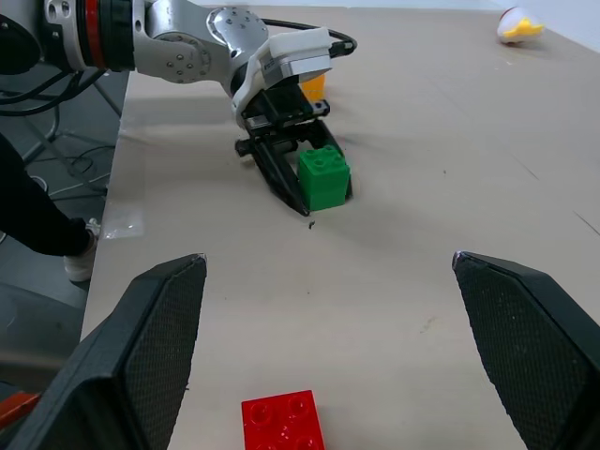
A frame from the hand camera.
1. What's the depth to the red cube @ <284, 424>?
Options: 217 mm | 154 mm
154 mm
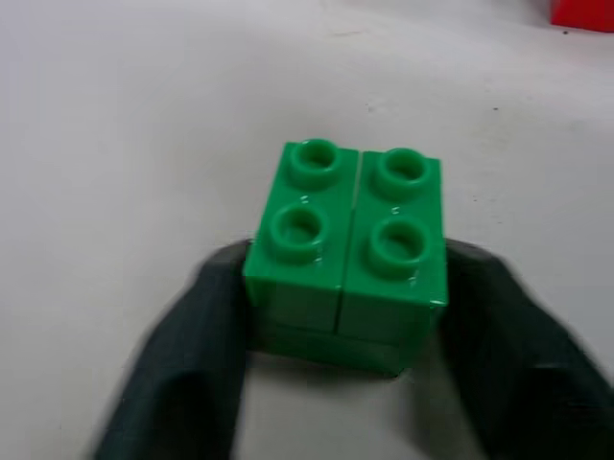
2. What's the depth to the surface at <541, 317>?
Options: 68 mm | 18 mm | 35 mm | 133 mm
68 mm
